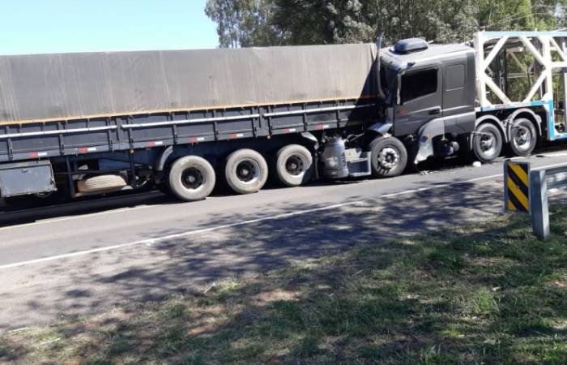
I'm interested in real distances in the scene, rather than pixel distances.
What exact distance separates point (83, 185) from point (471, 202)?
770cm

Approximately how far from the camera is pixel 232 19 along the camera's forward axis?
57469 millimetres

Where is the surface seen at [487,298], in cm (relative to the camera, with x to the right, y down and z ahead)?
(168, 96, 471)

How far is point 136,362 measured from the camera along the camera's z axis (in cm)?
409

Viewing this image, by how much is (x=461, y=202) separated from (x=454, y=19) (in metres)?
19.6

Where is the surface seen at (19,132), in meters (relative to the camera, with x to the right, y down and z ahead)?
(-5.03, -0.95, 10.95)

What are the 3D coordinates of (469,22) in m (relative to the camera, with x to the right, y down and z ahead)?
(8.61, -7.41, 26.56)

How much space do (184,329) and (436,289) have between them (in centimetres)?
221

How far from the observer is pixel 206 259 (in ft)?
23.4

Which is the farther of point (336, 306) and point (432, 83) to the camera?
point (432, 83)

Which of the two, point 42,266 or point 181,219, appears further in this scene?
point 181,219

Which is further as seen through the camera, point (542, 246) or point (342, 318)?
point (542, 246)

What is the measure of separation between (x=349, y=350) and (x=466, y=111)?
1141 cm

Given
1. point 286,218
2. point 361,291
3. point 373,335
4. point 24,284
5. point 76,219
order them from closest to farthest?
point 373,335, point 361,291, point 24,284, point 286,218, point 76,219

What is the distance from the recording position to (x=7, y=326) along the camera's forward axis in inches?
205

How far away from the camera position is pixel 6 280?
6.96m

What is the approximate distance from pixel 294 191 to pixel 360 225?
449 cm

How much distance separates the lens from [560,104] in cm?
1691

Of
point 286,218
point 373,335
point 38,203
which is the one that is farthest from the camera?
point 38,203

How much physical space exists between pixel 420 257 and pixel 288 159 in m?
7.87

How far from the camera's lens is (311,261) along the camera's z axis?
6.48 m

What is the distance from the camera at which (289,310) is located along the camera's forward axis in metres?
4.83

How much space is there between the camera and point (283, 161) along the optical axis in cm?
1347
